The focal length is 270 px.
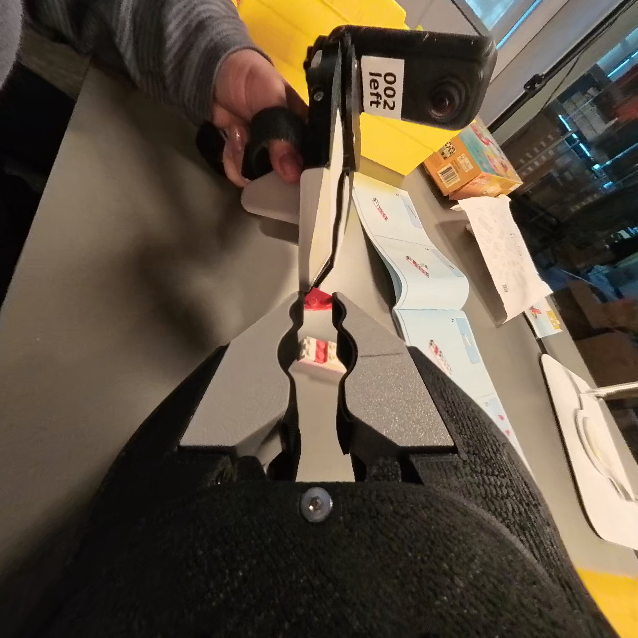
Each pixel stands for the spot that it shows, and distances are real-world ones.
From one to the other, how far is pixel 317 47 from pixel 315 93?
0.280 feet

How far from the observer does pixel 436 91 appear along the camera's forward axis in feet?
0.56

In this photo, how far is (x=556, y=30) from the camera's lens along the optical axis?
2312 millimetres

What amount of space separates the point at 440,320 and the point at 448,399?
0.24 meters

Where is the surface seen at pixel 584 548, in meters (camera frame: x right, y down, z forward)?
(0.271, 0.234, 0.273)

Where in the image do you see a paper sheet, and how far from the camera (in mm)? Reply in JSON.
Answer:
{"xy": [500, 248], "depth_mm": 396}

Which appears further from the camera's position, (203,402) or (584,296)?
(584,296)

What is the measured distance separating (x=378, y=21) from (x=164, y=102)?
37.7 cm

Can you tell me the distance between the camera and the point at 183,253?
6.89 inches

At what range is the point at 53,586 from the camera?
0.321ft

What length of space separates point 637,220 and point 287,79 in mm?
3971

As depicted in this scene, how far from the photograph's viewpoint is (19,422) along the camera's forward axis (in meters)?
0.11

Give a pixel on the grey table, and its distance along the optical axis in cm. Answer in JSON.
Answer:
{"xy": [138, 276], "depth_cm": 15.5}

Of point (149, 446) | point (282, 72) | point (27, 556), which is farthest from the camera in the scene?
point (282, 72)

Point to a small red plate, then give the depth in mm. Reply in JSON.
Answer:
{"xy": [317, 301], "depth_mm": 149}

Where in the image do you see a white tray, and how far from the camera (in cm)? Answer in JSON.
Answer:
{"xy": [586, 449], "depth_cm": 35.1}

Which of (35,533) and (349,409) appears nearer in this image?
(349,409)

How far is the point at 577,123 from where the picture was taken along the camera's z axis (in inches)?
104.37

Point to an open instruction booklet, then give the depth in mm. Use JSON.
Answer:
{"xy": [431, 283], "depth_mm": 280}

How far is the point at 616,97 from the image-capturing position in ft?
8.54

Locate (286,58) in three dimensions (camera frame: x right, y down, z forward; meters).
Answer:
(-0.029, -0.234, 0.240)

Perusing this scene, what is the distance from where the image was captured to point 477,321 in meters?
0.35

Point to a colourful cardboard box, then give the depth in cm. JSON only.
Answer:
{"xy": [469, 162], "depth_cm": 41.7}
